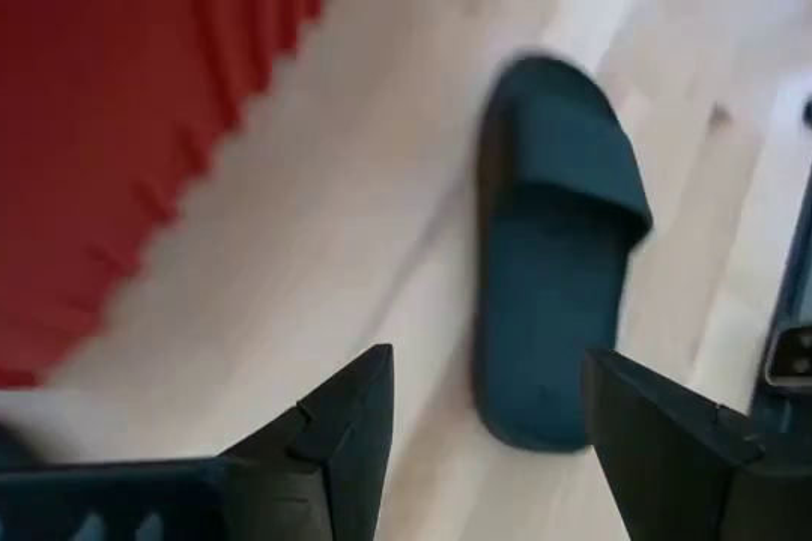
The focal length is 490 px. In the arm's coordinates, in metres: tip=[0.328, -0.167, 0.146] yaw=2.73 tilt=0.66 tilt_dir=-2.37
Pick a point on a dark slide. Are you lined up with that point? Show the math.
Dark slide: at (566, 215)
Going straight down, the gripper lands at: (379, 384)
Offset right in the image ~ 0.103 m
Offset up in the image ~ 0.096 m
Image right, in the arm's axes = (cos(yaw), sin(yaw)) = (cos(2.73), sin(2.73)) = (-0.916, 0.400)
Image up, in the arm's axes = (-sin(yaw), cos(yaw)) = (-0.400, -0.916)
Move = offset right * image right + offset up * image up = 0.103 * (-0.916, 0.400) + 0.096 * (-0.400, -0.916) = (-0.133, -0.047) m
New position = tip + move = (0.328, -0.167) + (-0.133, -0.047) = (0.195, -0.214) m
Distance to move = sqrt((-0.133)**2 + (-0.047)**2) = 0.141 m
Lined up (within 0.02 m)? 0.141 >= 0.02, so no
